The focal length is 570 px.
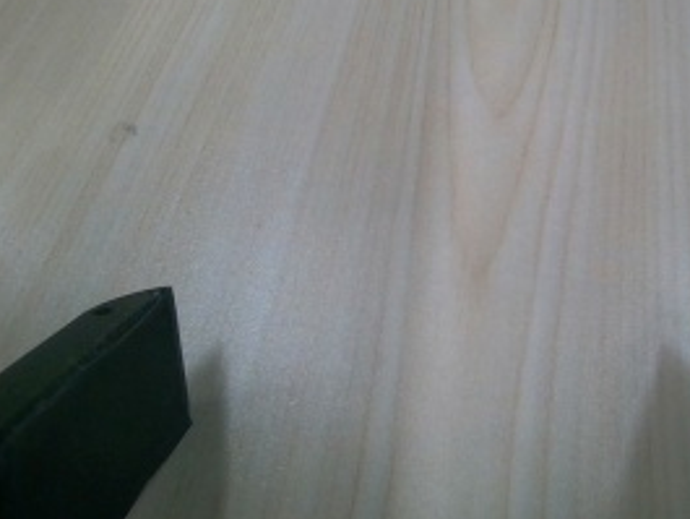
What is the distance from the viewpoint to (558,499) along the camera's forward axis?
0.087 m

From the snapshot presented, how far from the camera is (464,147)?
12.1 centimetres

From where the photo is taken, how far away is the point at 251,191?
120 millimetres

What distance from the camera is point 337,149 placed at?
124 mm

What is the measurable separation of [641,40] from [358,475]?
0.397ft

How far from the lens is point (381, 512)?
89 millimetres

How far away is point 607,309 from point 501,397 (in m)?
0.027

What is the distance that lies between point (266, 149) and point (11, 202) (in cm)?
5.3

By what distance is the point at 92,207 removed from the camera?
12.1 cm

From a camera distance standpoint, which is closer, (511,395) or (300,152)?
(511,395)

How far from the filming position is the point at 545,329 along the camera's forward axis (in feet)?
0.330

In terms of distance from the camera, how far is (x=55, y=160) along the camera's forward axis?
128mm

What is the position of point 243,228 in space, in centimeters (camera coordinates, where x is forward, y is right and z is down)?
(11.6, -2.0, -0.6)

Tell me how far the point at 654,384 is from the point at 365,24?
0.346ft

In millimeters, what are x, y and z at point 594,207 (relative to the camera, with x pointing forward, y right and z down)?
(112, 51, -11)

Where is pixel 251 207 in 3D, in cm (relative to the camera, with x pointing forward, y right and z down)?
(11.8, -1.9, -1.1)

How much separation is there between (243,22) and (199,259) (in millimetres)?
67

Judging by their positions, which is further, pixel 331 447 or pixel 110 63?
pixel 110 63

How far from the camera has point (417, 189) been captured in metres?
0.117

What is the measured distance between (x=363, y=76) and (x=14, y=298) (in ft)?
0.282

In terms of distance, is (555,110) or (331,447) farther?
(555,110)
